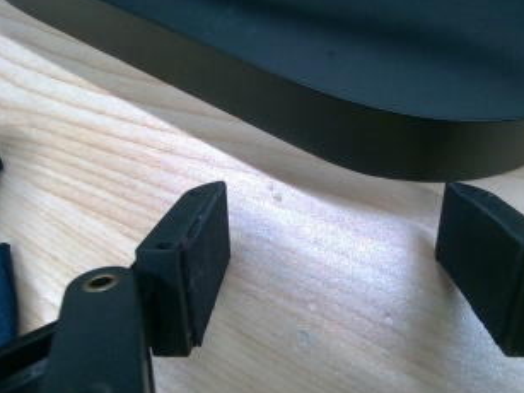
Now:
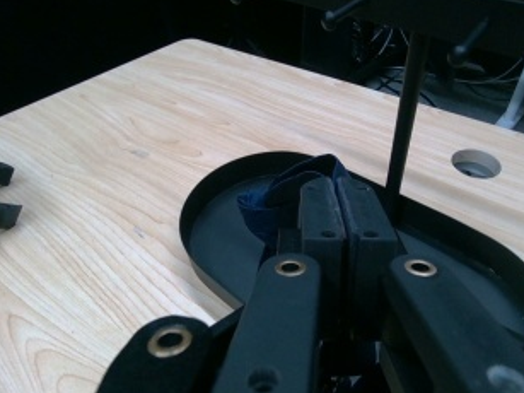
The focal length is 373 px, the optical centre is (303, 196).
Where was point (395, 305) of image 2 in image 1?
on the gripper
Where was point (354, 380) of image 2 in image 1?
moved
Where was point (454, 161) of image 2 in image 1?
out of view
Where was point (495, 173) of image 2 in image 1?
out of view
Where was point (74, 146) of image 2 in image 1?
out of view
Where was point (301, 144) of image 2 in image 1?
out of view
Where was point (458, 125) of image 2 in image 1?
out of view
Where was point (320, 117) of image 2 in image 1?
out of view
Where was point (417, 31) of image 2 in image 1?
out of view
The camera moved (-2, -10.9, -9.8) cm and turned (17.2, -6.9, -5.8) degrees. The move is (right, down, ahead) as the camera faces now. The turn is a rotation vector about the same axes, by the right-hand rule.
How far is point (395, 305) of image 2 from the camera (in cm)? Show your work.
In image 1: it moves with the camera, so can't triangulate
Depth by eye ≈ 6.9 cm
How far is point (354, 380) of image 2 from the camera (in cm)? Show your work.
In image 1: it moved, so can't triangulate
Depth by eye ≈ 8.5 cm
